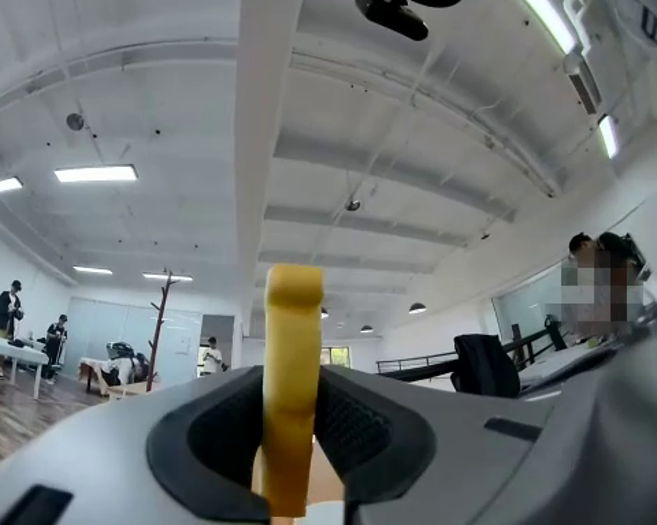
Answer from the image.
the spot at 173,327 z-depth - 4.57 m.
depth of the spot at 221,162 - 2.60 m.
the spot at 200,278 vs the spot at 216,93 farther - The spot at 200,278.
